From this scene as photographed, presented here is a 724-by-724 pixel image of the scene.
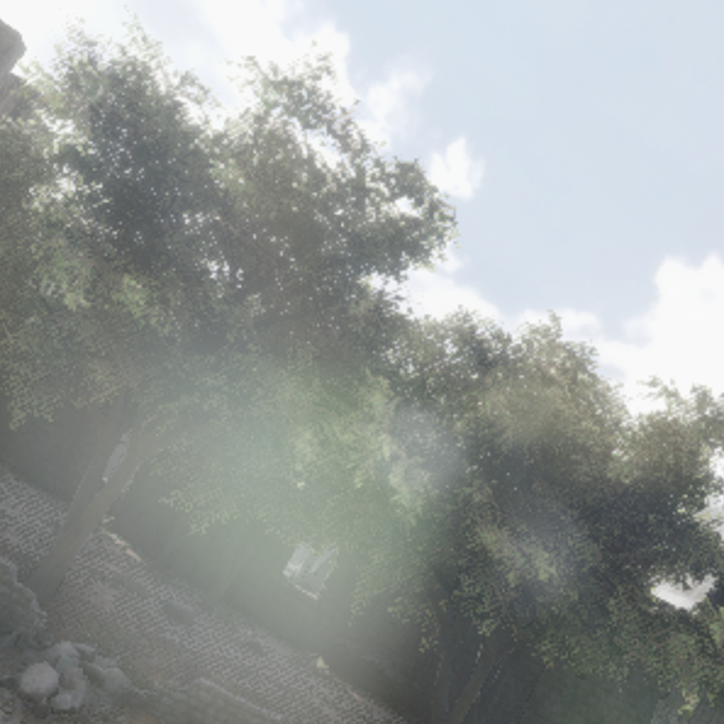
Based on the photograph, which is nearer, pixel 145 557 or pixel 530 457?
pixel 530 457

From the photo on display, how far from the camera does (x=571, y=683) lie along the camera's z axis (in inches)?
1122

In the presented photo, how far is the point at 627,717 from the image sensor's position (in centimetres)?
2833

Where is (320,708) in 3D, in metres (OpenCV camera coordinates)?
(-0.97, 9.08, 19.98)

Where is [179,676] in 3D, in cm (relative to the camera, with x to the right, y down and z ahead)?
(-370, 667, 1660)

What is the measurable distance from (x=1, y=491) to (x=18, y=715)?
40.4ft

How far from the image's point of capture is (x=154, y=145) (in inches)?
662

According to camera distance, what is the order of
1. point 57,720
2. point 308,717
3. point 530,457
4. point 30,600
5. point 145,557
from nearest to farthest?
1. point 57,720
2. point 30,600
3. point 530,457
4. point 308,717
5. point 145,557

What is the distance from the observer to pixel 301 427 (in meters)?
14.2

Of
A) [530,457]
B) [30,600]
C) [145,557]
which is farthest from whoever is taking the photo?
[145,557]

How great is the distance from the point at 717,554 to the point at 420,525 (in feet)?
24.8

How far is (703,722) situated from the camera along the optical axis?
17901mm

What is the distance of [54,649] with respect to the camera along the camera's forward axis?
14.7 m

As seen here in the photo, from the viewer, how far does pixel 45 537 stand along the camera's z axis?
2117 cm

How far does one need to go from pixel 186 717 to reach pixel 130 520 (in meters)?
16.6

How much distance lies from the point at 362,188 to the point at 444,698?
40.3 ft

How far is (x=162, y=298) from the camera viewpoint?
1604cm

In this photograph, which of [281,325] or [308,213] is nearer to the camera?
[308,213]

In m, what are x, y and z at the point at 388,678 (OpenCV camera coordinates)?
(1.14, 11.98, 28.52)

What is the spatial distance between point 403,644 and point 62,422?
1544cm

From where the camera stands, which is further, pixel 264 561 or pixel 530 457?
pixel 264 561

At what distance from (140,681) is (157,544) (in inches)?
596

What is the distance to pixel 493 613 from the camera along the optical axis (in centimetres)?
1758
